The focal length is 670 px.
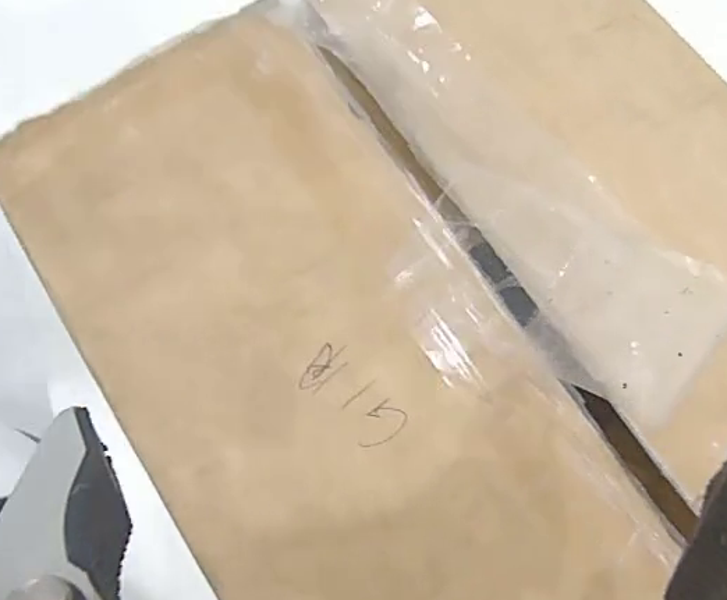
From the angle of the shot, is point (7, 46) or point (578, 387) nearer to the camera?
point (578, 387)

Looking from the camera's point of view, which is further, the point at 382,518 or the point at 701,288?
the point at 701,288

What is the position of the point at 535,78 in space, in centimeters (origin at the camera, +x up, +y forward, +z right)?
(8.0, 24.8, 6.1)

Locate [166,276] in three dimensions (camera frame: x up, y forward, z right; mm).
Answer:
(7, 220, -63)

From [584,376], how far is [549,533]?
1.95 inches

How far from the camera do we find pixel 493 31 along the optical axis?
0.845ft

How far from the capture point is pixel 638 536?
179 millimetres

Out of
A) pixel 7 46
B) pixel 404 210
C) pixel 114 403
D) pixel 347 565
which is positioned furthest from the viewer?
pixel 7 46

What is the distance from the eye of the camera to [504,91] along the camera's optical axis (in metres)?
0.246

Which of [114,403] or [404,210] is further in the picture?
[404,210]

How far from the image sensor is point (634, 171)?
9.06 inches

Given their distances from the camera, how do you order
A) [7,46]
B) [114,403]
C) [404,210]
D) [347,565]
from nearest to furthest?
[347,565], [114,403], [404,210], [7,46]

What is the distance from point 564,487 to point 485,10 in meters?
0.180

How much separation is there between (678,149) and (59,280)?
0.212 meters

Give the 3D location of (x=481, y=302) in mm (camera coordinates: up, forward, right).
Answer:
(-1, 212, 36)

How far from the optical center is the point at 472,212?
0.227m

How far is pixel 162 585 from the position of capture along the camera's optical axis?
32.7cm

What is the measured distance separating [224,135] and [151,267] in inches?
2.13

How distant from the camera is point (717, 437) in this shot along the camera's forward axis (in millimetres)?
189

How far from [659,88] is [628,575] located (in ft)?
0.567

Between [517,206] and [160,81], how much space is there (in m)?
0.132

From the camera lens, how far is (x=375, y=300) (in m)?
0.214

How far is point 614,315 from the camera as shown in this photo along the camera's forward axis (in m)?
0.208
